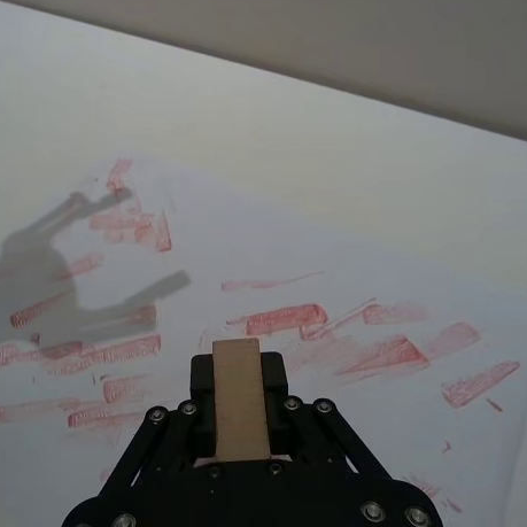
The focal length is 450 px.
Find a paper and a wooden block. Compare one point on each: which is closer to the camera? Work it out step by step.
Paper: pixel (36, 365), depth ≈ 23.0 cm
Wooden block: pixel (242, 438), depth ≈ 13.9 cm
Compare the depths: 13.9 < 23.0
Closer: wooden block
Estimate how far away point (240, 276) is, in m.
0.254
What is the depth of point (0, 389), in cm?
22.2
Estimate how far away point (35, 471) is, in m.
0.196
